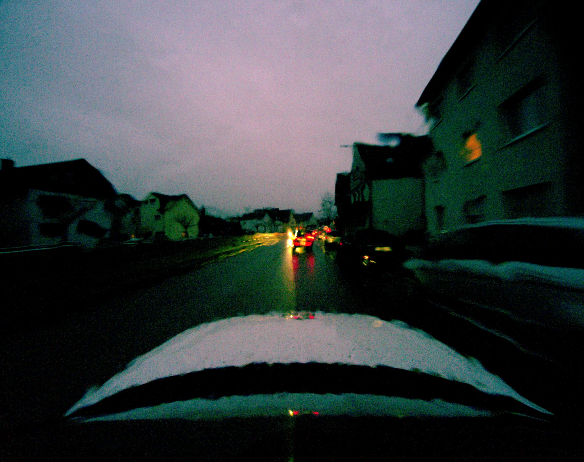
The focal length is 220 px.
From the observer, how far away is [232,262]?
10848mm

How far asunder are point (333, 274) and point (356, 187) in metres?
16.8

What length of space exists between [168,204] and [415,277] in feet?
140

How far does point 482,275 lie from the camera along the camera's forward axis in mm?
2646

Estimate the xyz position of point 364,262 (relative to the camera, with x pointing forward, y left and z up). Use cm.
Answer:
(756, -237, -112)

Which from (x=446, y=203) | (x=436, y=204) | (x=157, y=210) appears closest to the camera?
(x=446, y=203)

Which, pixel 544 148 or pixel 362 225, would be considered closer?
pixel 544 148

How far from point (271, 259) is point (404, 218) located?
12.5m

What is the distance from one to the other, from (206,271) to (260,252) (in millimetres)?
7756

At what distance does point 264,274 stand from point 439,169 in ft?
34.9

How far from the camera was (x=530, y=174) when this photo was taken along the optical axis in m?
5.99

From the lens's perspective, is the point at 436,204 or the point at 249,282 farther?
the point at 436,204

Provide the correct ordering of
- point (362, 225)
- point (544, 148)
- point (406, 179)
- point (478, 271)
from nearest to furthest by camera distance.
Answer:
point (478, 271) → point (544, 148) → point (406, 179) → point (362, 225)

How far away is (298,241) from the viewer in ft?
53.7

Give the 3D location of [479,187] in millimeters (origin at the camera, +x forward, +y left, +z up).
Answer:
(8104, -6814, 1548)

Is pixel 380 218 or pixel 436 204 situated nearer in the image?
pixel 436 204

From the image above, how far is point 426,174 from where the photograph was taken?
1274cm

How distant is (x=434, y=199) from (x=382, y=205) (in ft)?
22.0

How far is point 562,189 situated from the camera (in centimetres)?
517

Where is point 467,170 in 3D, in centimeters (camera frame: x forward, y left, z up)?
(876, -689, 234)

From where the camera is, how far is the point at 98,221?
26.6 meters

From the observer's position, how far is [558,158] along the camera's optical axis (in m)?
5.22

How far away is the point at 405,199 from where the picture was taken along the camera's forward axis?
18.3m
